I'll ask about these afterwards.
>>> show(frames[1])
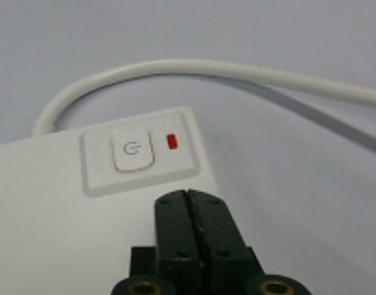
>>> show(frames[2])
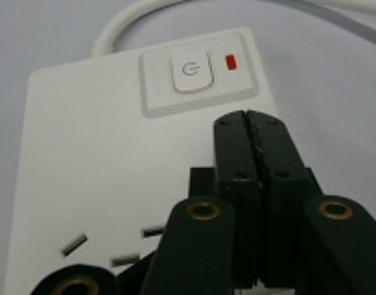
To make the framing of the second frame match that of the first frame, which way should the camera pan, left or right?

Right.

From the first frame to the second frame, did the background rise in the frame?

Yes.

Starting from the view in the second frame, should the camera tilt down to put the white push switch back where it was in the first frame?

No.

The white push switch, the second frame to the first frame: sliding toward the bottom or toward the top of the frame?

Toward the bottom.

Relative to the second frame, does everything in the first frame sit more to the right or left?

Left.

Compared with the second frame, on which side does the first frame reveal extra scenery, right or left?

Right.

